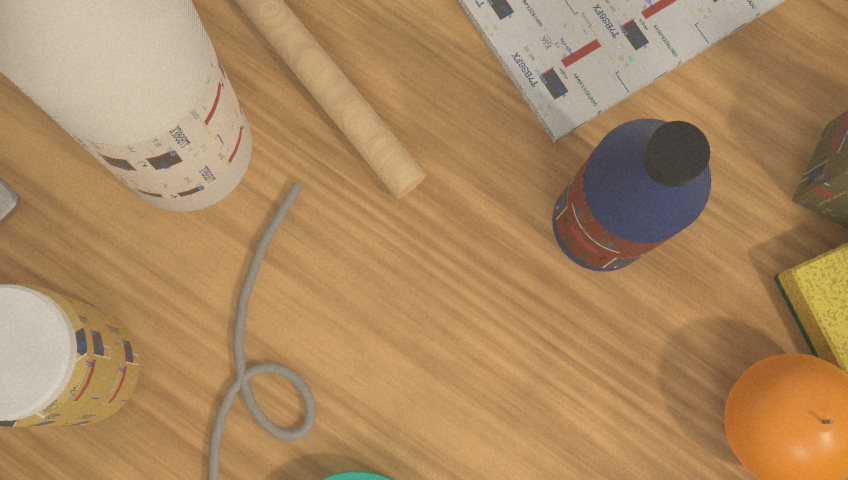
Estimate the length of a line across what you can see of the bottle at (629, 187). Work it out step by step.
Actual span: about 6.2 cm
Edge pixels: (600, 142), (665, 240)
Span in pixels = sqrt((665 - 600)^2 + (240 - 142)^2) = 118 px
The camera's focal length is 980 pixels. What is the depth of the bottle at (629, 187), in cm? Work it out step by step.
Distance from the camera = focal length * actual span / span in pixels = 980 * 6.2 / 118 = 51.5 cm
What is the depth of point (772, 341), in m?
0.629
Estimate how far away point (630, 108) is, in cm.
65.4
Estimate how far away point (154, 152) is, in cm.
49.9
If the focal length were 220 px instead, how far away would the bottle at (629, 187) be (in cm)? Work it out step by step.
Distance from the camera = focal length * actual span / span in pixels = 220 * 6.2 / 118 = 11.6 cm
